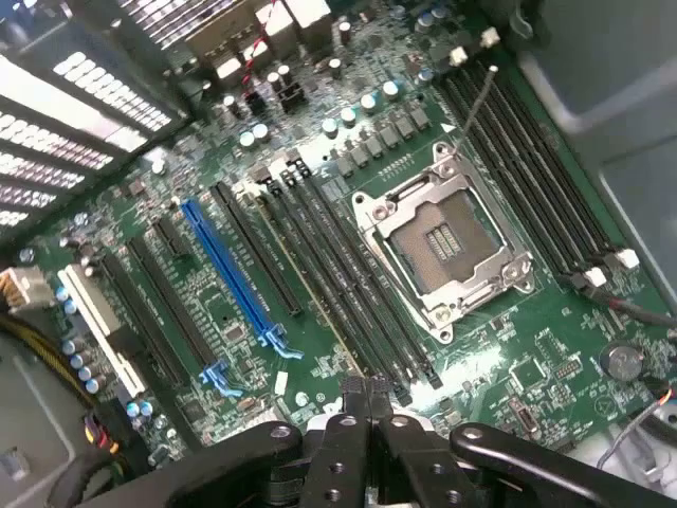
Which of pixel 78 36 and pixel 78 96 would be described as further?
pixel 78 96

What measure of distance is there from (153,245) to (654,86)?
0.268 metres

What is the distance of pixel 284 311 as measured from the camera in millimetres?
252

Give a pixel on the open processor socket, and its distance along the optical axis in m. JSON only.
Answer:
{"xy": [443, 248], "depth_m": 0.246}

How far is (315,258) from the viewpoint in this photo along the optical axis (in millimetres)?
246

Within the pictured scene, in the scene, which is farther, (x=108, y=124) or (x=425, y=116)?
(x=425, y=116)

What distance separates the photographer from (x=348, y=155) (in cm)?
24.6

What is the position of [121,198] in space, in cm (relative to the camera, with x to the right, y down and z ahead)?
(-13.4, -3.8, 25.6)

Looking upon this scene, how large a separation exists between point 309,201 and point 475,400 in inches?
6.05

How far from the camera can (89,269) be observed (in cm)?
24.6

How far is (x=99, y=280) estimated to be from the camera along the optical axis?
25.6 centimetres

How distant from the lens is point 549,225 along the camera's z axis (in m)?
0.239

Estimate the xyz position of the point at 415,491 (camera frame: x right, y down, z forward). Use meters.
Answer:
(0.014, 0.042, 0.075)

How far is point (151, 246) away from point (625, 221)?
280mm

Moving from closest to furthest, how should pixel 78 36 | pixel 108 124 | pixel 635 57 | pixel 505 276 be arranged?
pixel 78 36 → pixel 635 57 → pixel 108 124 → pixel 505 276

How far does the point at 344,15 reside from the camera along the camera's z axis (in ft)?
0.813

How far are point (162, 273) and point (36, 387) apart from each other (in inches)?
3.64

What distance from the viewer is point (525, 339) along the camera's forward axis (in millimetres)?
245
